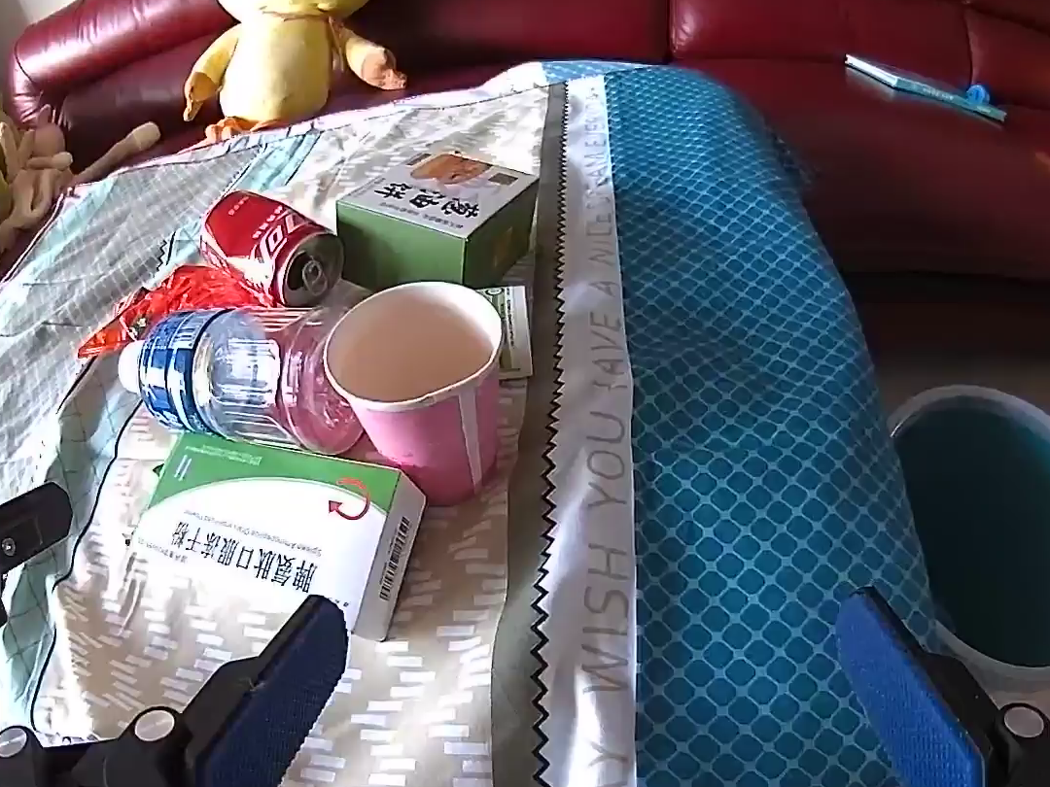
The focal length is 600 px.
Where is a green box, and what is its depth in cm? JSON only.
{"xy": [445, 215], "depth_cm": 32.3}
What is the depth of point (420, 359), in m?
0.244
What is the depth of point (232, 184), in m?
0.545
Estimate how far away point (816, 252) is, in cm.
38.1
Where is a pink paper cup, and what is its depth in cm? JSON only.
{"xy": [413, 359], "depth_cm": 24.3}
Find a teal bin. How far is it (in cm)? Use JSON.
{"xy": [1024, 539], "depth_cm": 41.4}
